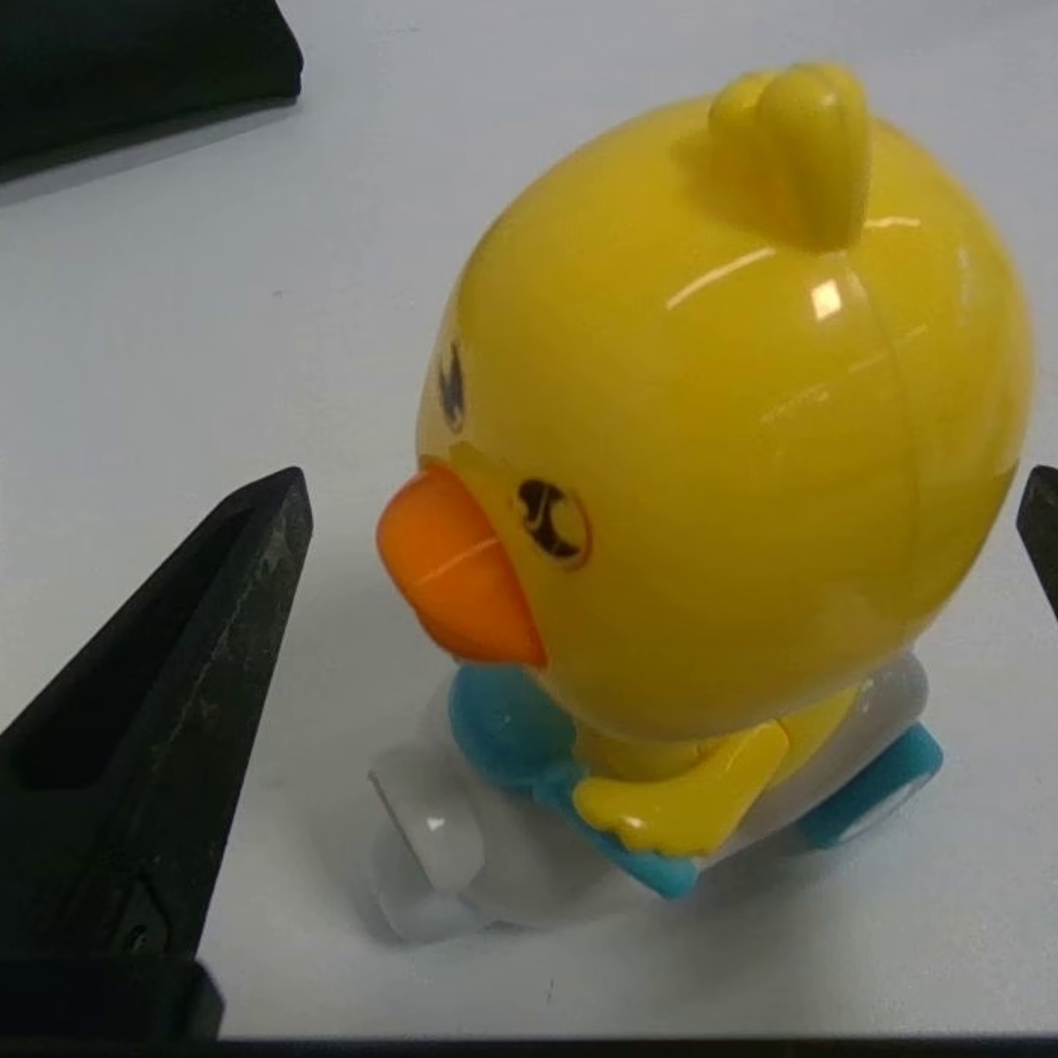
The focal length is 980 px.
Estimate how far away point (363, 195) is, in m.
0.26
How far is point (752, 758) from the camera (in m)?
0.12
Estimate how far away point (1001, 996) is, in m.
0.15
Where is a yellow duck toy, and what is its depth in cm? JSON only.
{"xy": [727, 392], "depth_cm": 7.0}
